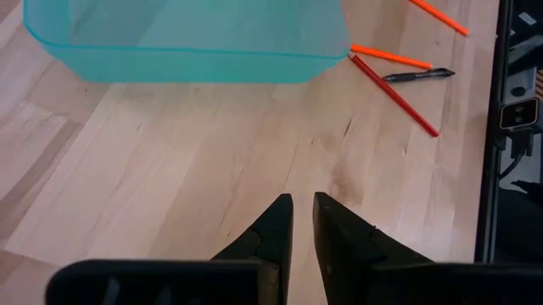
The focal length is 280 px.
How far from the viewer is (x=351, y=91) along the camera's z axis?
13.62 inches

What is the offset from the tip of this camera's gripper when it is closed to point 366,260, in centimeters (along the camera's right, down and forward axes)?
(0.9, 0.3, -5.2)

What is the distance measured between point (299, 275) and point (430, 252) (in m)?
0.18

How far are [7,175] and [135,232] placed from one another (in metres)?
0.10

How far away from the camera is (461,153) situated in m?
0.39

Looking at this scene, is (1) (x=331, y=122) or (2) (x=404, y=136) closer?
(1) (x=331, y=122)

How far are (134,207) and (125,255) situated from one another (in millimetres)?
39

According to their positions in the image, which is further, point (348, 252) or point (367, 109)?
point (367, 109)

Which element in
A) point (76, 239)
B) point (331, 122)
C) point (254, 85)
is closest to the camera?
point (76, 239)

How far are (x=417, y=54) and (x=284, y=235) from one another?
430 millimetres

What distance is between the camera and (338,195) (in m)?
0.31

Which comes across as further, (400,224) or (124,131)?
(400,224)

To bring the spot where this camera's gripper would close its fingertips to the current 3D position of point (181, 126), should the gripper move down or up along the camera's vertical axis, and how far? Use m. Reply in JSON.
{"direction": "up", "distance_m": 0.047}

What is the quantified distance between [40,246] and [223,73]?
0.680 ft

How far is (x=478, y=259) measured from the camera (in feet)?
1.18

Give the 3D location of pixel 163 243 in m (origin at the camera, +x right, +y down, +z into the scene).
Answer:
(-0.097, 0.078, 0.240)

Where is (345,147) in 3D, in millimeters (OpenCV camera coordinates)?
(85, -9, 326)

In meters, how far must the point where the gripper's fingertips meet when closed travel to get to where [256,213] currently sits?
0.17

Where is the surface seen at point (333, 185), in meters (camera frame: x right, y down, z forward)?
(0.067, 0.035, 0.310)

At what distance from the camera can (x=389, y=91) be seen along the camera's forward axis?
364 mm

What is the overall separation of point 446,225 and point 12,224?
453mm

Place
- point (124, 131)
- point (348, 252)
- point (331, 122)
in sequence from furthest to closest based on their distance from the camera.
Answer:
point (331, 122)
point (124, 131)
point (348, 252)

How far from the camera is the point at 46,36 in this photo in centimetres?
19.6

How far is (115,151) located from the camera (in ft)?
0.79

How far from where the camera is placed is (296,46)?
331 mm

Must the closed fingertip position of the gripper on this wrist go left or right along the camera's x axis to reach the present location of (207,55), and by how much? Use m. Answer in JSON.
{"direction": "left", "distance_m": 0.064}

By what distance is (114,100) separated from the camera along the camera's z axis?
0.817 feet
